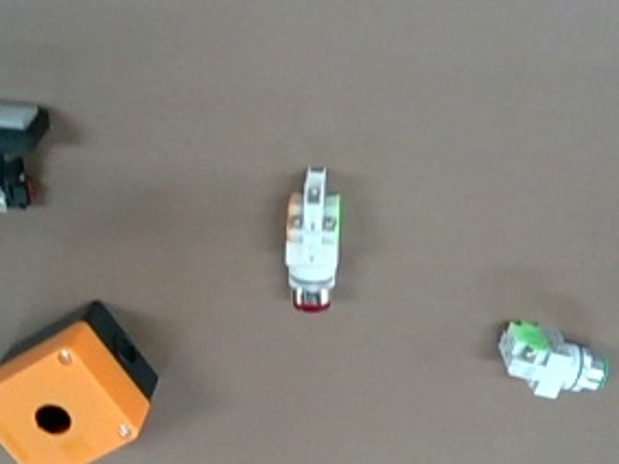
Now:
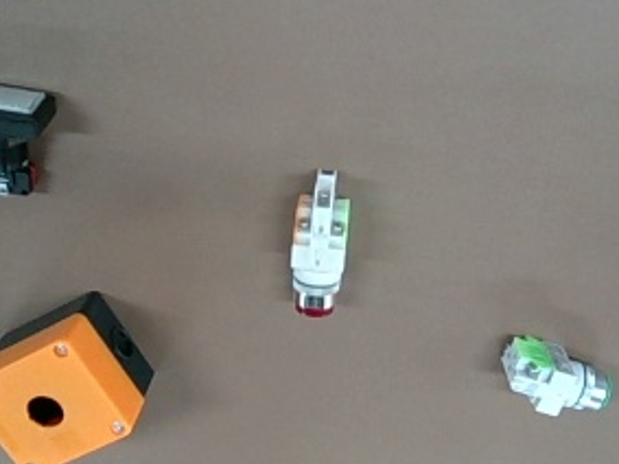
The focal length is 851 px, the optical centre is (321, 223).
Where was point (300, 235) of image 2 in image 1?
[293, 232]
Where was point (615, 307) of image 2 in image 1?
[607, 288]
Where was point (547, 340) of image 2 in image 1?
[542, 324]
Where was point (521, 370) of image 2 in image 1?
[518, 355]
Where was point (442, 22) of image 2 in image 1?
[420, 18]
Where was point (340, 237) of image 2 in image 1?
[332, 232]
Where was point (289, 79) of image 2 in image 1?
[274, 81]
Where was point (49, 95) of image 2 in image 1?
[42, 109]
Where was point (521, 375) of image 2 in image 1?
[518, 359]
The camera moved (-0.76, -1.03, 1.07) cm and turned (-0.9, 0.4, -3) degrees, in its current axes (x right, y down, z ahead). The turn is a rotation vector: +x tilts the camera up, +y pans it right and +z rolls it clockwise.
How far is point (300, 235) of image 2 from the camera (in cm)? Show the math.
Same point in image 1: (293, 232)
Lens distortion: small
With the camera's turn undone = (293, 232) rotated by (0.9, -0.4, 3) degrees = (287, 217)
Parallax in y = 217 - 235 = -18 px
Pixels from centre = 217 - 223 = -6 px
Depth = (focal length · move down - pixels from centre · move ahead) / parallax = (851 · (-1.03) - (-6) · 1.07) / (-18) = (-876.53 - (-6.42)) / (-18) = -870.11 / (-18) = 48.3 cm
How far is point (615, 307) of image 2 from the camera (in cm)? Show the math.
Same point in image 1: (607, 288)
Lens distortion: small
With the camera's turn undone = (607, 288) rotated by (0.9, -0.4, 3) degrees = (597, 289)
Parallax in x = 597 - 615 = -18 px
Pixels from centre = 597 - 321 = 276 px
Depth = (focal length · move right - pixels from centre · move ahead) / parallax = (851 · (-0.76) - 276 · 1.07) / (-18) = (-646.76 - 295.32) / (-18) = -942.08 / (-18) = 52.3 cm
